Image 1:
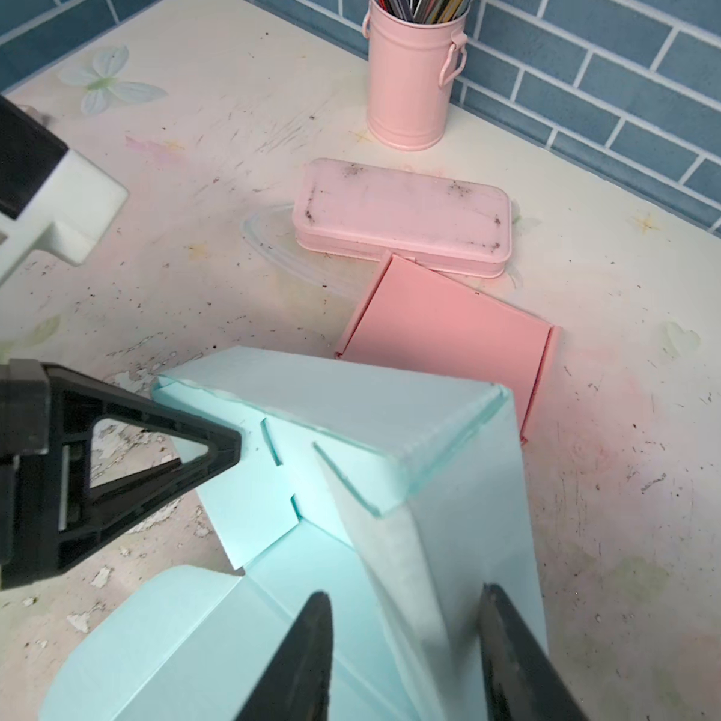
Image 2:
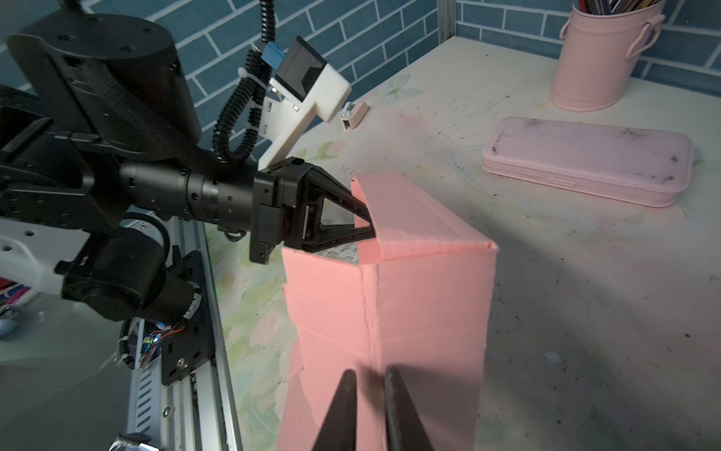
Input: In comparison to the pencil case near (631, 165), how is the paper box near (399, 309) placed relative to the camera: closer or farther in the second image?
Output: closer
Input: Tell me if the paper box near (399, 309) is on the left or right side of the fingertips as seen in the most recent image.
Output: right
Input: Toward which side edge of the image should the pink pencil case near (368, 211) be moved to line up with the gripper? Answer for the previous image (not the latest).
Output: right
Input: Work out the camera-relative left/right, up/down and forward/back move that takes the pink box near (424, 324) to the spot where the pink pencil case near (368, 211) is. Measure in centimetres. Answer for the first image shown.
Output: left by 4.8 / up by 10.4 / forward by 5.6
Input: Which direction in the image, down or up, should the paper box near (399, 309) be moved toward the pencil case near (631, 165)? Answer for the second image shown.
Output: up
